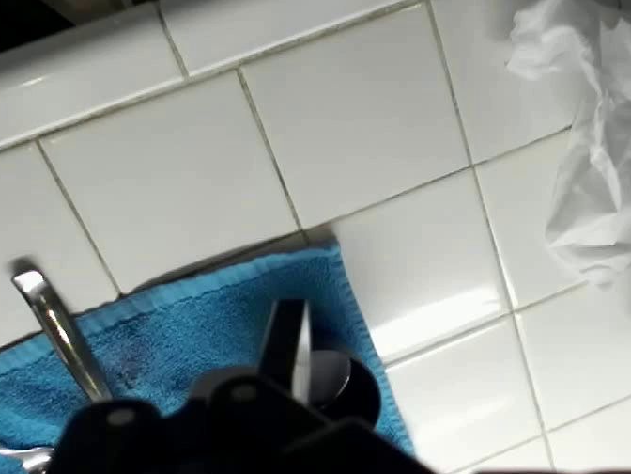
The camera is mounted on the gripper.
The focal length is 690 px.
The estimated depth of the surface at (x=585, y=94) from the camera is 39.2 centimetres.
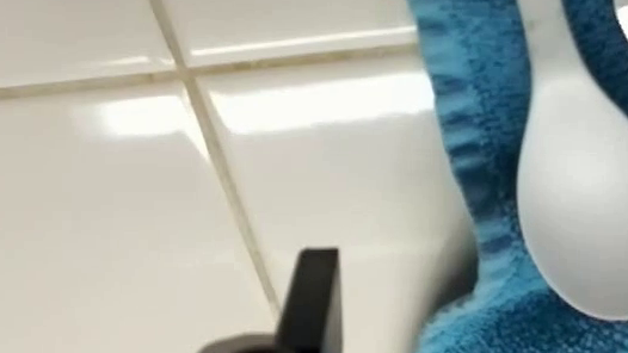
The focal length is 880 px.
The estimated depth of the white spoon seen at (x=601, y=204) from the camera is 18.2 centimetres.
